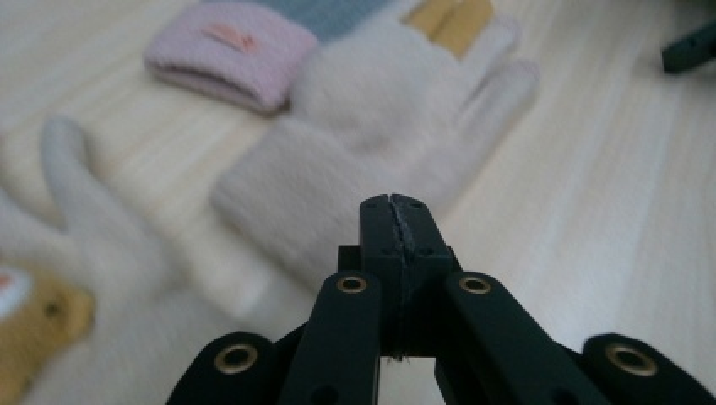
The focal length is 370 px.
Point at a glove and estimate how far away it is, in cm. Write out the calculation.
Position in the image: (409, 103)
Opposite edges: (304, 68), (459, 191)
Size in pixels = sqrt((459 - 304)^2 + (191 - 68)^2) = 198 px
Physical size: about 9.5 cm
Distance = focal length * physical size / size in pixels = 370 * 9.5 / 198 = 17.8 cm
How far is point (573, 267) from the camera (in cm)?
15.3
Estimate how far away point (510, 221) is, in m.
0.16
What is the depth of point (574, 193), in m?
0.17
